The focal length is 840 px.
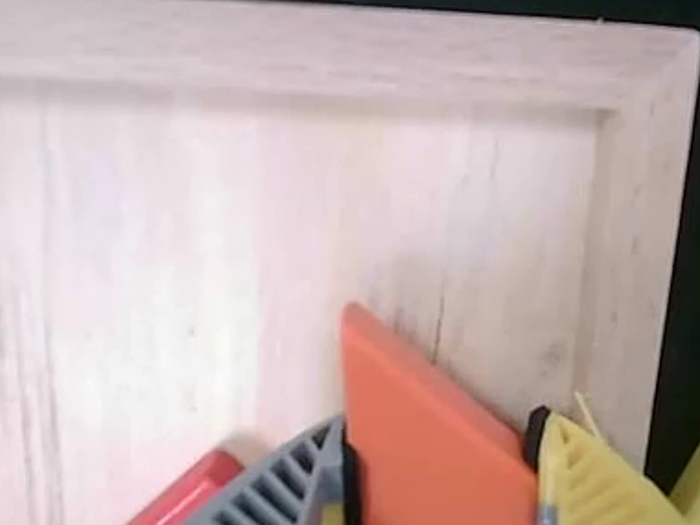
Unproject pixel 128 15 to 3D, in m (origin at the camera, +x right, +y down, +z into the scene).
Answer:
(-0.030, -0.033, 0.119)

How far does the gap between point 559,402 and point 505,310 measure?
0.75 inches

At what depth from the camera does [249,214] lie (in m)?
0.13

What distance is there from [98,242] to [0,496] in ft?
0.15

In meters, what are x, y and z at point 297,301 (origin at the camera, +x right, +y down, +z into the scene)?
(-0.008, 0.006, 0.132)

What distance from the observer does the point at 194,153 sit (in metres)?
0.12

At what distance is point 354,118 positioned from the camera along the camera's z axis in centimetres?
12.4

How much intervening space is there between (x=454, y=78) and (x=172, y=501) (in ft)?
0.26

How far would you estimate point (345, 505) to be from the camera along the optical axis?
122mm

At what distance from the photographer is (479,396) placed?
13.7 centimetres

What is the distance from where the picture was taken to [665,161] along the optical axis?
0.395ft

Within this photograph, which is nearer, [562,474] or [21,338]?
[562,474]

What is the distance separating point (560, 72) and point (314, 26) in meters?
0.04

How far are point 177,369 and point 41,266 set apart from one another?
0.03 m

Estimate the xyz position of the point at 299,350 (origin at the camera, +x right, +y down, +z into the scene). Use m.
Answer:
(-0.008, 0.014, 0.134)

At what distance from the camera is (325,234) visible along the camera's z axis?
0.13 meters

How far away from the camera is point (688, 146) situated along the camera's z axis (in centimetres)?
12.4

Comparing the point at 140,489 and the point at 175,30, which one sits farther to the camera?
the point at 140,489

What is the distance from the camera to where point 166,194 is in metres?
0.13

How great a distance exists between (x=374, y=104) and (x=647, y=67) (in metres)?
0.04
